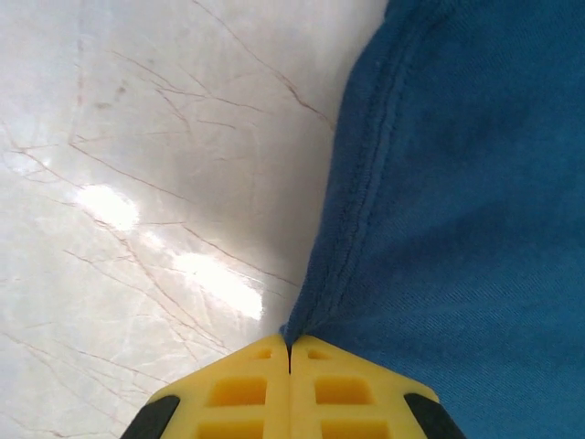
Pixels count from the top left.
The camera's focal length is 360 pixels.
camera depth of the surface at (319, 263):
11 cm.
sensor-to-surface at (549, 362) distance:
14 cm.
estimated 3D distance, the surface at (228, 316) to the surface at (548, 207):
11 cm.
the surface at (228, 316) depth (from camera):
13 cm.
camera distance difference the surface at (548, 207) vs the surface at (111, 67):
2 cm.
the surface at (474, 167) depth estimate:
11 cm.
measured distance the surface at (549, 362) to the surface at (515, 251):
6 cm.
